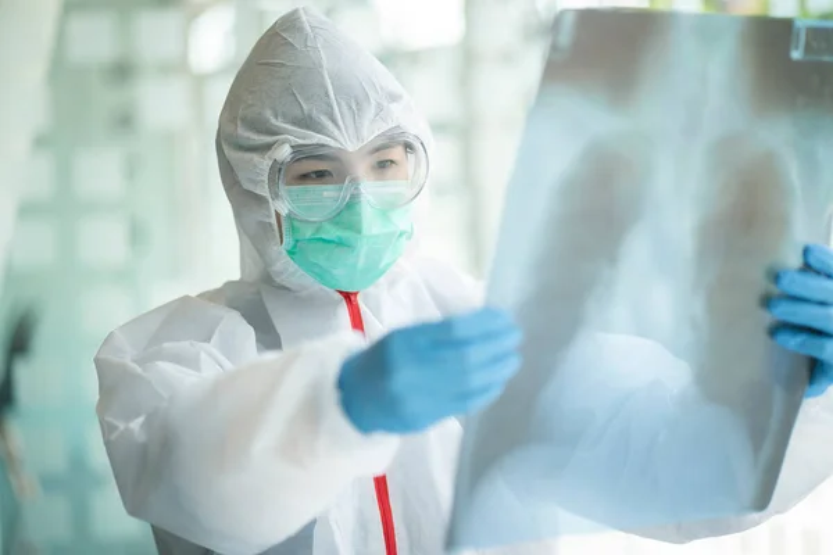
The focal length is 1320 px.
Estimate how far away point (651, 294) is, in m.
1.21
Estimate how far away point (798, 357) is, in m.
1.24
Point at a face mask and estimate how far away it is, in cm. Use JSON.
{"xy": [349, 244], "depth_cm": 133.4}
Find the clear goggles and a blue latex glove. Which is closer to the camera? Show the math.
Clear goggles: at (350, 176), depth ~ 133.6 cm
Blue latex glove: at (431, 372), depth ~ 103.1 cm
Depths: 103.1 < 133.6
Answer: blue latex glove
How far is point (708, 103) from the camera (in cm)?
121.4
